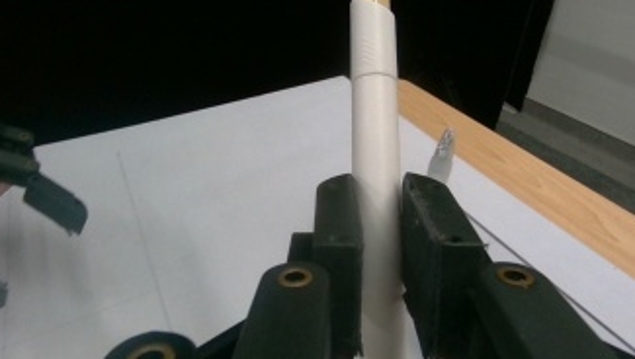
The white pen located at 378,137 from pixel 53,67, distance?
0.682 meters.
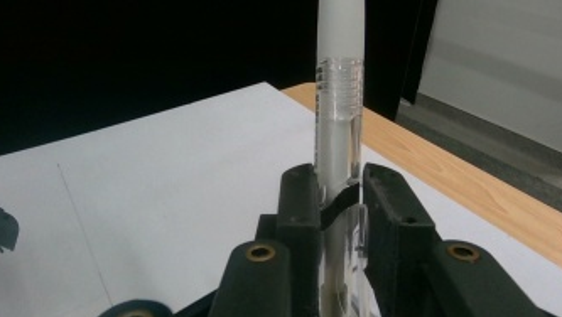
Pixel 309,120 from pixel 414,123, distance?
1.509 meters.
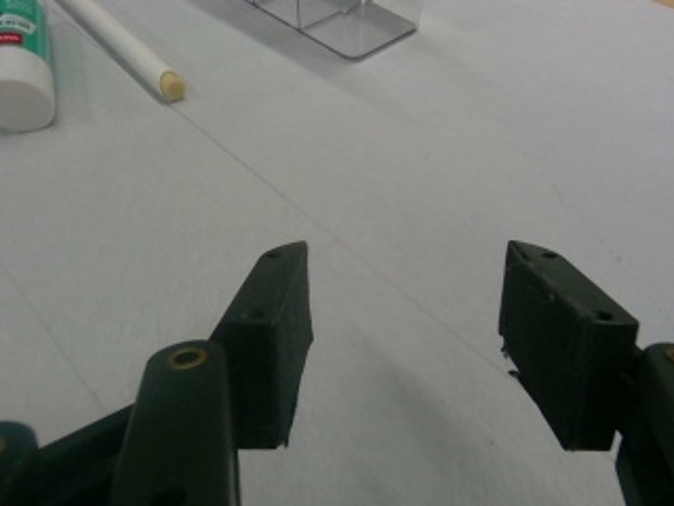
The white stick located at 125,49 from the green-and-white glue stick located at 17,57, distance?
0.049 meters.
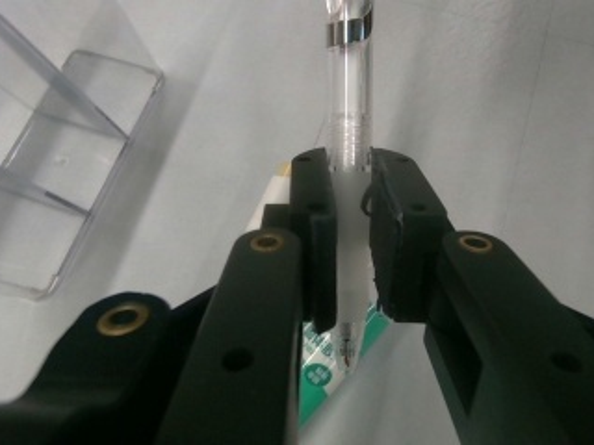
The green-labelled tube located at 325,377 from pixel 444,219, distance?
0.082 meters.
